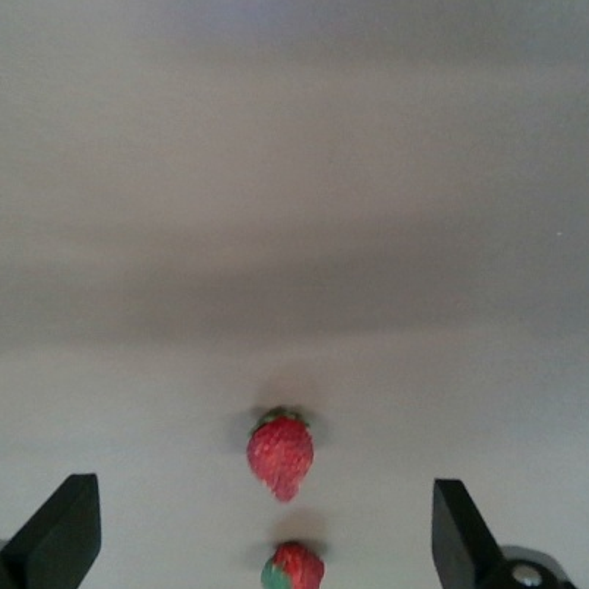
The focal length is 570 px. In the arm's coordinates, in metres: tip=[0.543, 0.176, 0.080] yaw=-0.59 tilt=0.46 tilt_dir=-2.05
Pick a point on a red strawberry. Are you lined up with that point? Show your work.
Red strawberry: at (280, 449)
Where the gripper would land: (267, 317)
Gap right in the picture: about 0.003 m
Gap up in the picture: about -0.060 m
Picture right, in the arm's axes = (cos(yaw), sin(yaw)) = (cos(-0.59), sin(-0.59)) = (0.831, -0.556)
Picture up, in the arm's axes = (-sin(yaw), cos(yaw)) = (0.556, 0.831)
Move = gap right * picture right + gap up * picture up = 0.003 * (0.831, -0.556) + (-0.060) * (0.556, 0.831) = (-0.031, -0.052) m
New position = tip + move = (0.543, 0.176) + (-0.031, -0.052) = (0.512, 0.124) m
Distance to move = sqrt((-0.031)^2 + (-0.052)^2) = 0.061 m
Lined up (within 0.02 m)? 0.061 >= 0.02, so no
